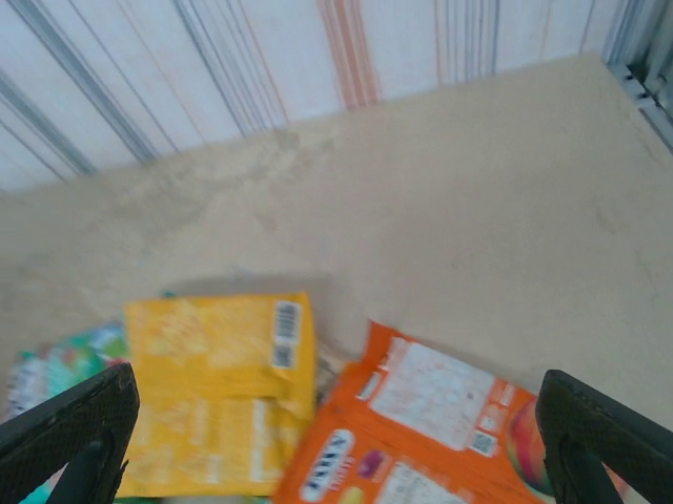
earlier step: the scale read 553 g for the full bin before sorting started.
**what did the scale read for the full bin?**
553 g

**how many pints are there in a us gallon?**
there are 8 pints in a us gallon.

**Which is at a greater distance from the camera, the point at [36, 320] or the orange packet at [421, 431]?**
The point at [36, 320].

**Length of the straight line joining the orange packet at [421, 431] and the point at [650, 383], in mm?**
143 mm.

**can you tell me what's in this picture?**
a few colourful packets are lying on a pale beige surface near a striped backdrop, with two dark gripper fingers poking in at the bottom corners.

**What's the z-distance of the yellow packet at [216, 394] from the camera, in mm?**
275 mm.

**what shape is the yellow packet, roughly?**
it's roughly rectangular, close to a square.

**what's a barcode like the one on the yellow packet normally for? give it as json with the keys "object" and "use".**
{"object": "barcode", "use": "scanning to identify a product"}

